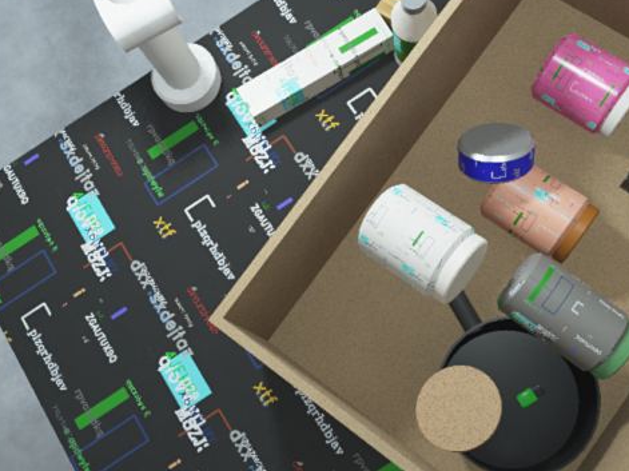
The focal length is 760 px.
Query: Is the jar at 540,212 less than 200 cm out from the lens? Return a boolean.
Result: True
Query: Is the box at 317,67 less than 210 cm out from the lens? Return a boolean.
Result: True
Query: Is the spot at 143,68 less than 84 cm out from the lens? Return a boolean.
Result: False
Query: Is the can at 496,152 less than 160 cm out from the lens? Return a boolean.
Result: True
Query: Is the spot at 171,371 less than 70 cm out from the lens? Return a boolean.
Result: False
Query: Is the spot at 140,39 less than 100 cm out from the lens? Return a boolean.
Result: True
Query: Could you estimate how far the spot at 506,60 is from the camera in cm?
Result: Close to 98.9 cm.
